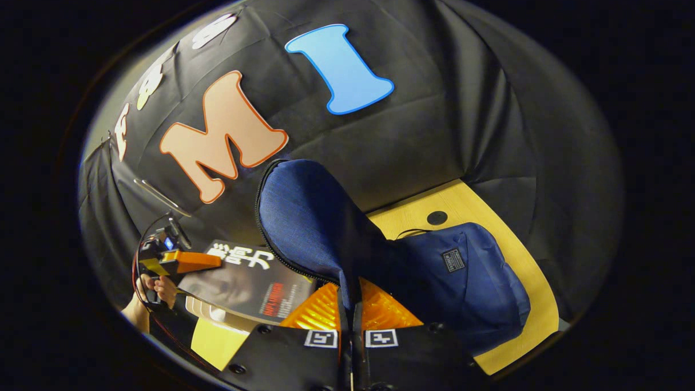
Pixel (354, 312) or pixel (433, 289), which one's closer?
pixel (354, 312)
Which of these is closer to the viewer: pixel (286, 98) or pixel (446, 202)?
pixel (286, 98)
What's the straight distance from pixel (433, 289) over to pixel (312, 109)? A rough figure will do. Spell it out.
forty-seven centimetres
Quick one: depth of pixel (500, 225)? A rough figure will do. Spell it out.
thirty centimetres
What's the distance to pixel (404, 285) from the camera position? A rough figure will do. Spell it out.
twenty-six centimetres
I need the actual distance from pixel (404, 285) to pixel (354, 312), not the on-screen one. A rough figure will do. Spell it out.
twenty-one centimetres
